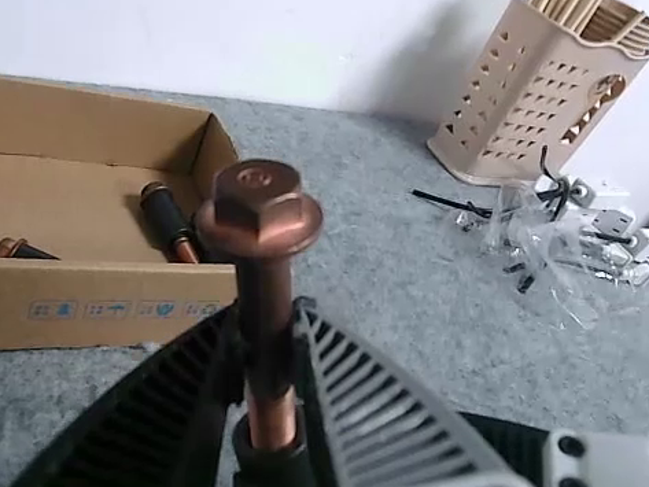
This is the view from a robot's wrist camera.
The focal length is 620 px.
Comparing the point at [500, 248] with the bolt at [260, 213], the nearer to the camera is the bolt at [260, 213].
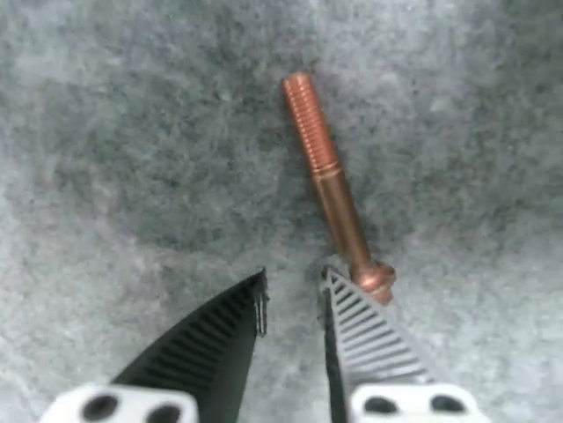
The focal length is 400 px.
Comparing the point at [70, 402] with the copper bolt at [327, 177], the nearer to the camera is the point at [70, 402].
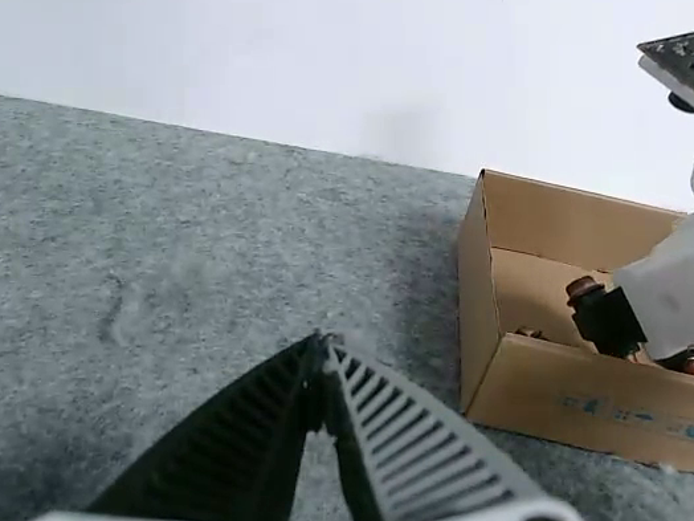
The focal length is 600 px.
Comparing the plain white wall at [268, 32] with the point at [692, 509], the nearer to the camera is the point at [692, 509].
